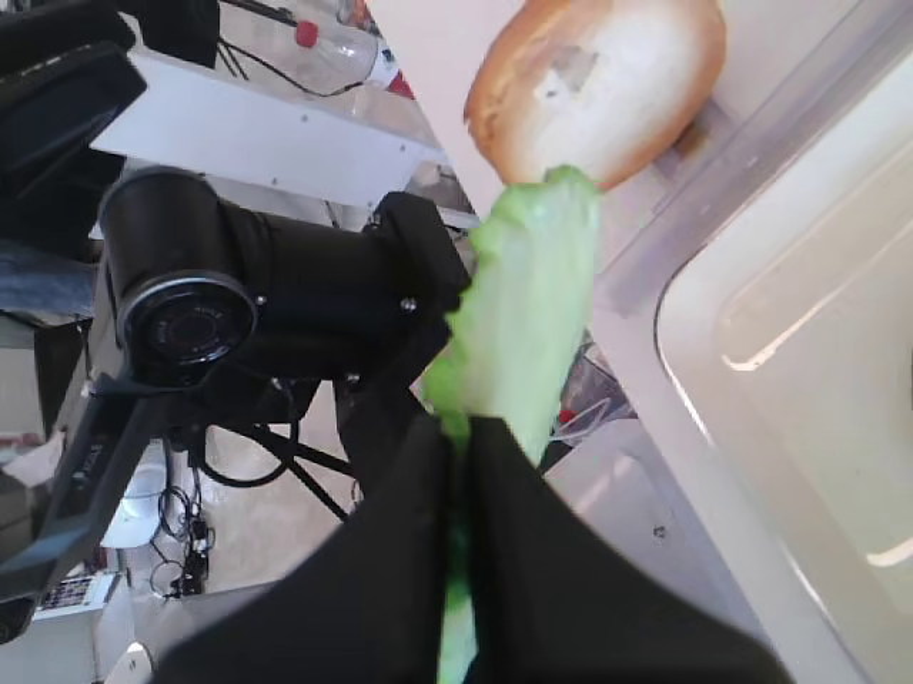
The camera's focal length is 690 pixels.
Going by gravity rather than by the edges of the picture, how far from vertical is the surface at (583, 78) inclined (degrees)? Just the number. 1
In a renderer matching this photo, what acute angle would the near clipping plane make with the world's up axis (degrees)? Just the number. 40
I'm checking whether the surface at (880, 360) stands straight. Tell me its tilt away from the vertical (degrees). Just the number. 87
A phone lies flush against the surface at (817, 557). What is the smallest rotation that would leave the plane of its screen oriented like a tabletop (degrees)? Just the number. 70
